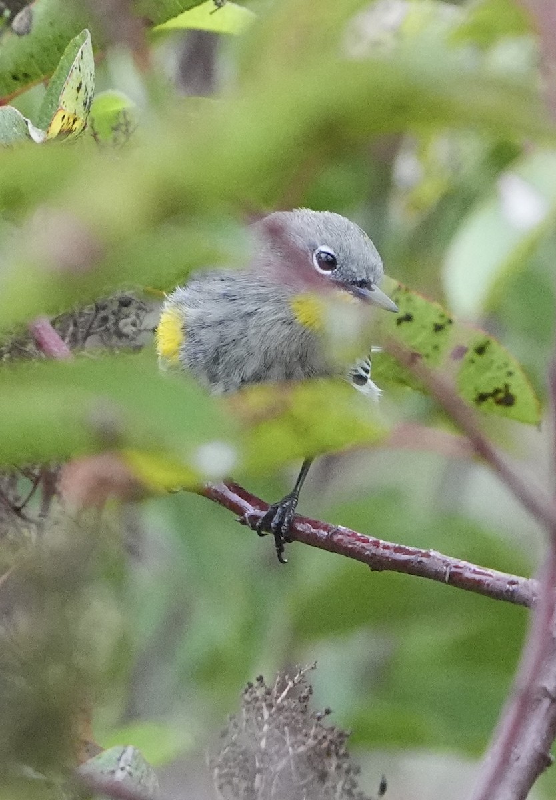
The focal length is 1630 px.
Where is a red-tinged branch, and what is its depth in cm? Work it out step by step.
Pixel: (383, 551)
Opposite edges: (200, 493), (533, 599)
Span in the image = √((533 - 200)² + (599 - 493)²) = 349 px
True span ≈ 8.1 cm
Depth = focal length × true span / span in the image = 1630 × 8.1 / 349 = 37.8 cm
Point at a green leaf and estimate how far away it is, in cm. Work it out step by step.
Pixel: (456, 357)
Opposite edges: (383, 316), (539, 411)
Span in the image = √((539 - 383)² + (411 - 316)²) = 183 px
True span ≈ 4.2 cm
Depth = focal length × true span / span in the image = 1630 × 4.2 / 183 = 37.4 cm
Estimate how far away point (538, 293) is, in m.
0.485
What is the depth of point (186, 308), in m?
0.524
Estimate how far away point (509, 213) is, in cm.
30.4
